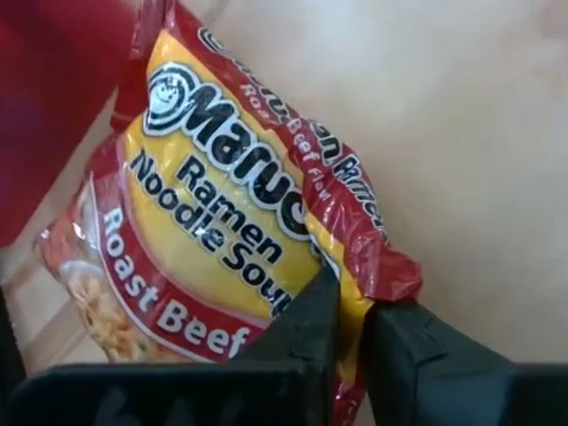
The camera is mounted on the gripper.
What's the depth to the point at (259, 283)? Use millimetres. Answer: 102 mm
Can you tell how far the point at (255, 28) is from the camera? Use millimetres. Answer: 158 mm
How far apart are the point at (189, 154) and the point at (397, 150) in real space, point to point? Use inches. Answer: 2.5 in
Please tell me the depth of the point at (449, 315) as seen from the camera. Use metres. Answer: 0.110 m
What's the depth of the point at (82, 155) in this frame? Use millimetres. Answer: 209 mm
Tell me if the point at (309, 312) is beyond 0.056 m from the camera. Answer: Yes
